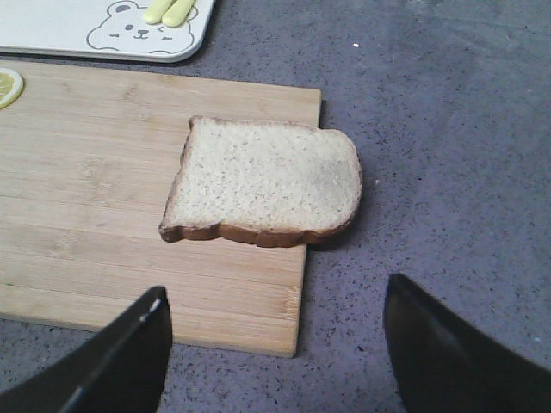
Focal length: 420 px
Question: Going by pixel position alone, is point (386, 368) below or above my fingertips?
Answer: In the frame, point (386, 368) is below the fingertips.

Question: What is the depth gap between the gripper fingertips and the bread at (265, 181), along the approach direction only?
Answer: Estimated 19.8 cm.

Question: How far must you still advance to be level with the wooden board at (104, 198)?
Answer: 20.4 cm.

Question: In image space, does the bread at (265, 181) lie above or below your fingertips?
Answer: In the image, the bread at (265, 181) is above the fingertips.

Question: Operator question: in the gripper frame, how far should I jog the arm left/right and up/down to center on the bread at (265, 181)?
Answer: In the tool frame, pointing the fingers straight at the bread at (265, 181) calls for a shift of 1.0 cm left and 2.8 cm down.

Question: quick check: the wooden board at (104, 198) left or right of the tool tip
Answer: Easy: left.

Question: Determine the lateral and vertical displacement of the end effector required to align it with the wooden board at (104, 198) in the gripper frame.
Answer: The gripper should go 13.3 cm left and 4.4 cm down.

